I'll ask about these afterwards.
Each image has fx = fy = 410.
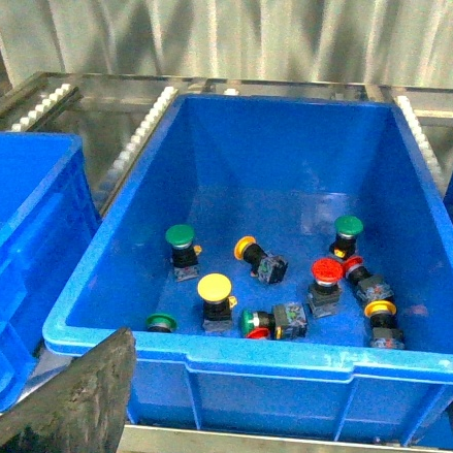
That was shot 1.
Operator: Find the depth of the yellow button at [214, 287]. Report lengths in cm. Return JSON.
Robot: {"estimate_cm": 48.8}
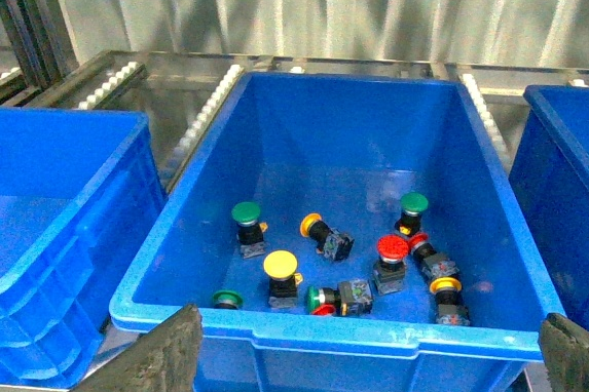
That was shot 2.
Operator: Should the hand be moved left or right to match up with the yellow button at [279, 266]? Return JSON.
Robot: {"estimate": "left"}
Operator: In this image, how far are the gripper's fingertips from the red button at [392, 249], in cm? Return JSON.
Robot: {"estimate_cm": 40.9}
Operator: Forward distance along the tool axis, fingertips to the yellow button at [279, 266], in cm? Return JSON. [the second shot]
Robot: {"estimate_cm": 32.0}
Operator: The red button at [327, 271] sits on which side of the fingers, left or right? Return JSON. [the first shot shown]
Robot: {"estimate": "right"}
